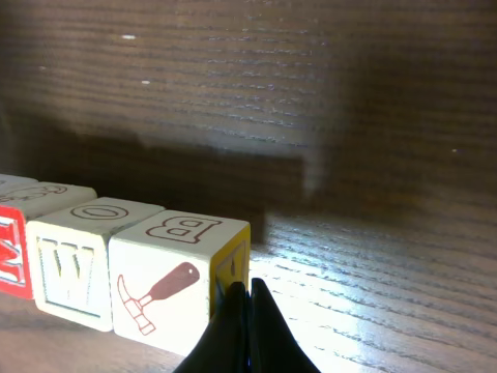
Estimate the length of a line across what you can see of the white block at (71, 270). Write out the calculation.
Actual size ≈ 3.9 cm
Edges: (53, 314), (103, 198)
Apparent size = √((103 - 53)² + (314 - 198)²) = 126 px
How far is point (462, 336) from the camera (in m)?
0.109
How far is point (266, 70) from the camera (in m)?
0.112
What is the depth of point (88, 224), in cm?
9.6
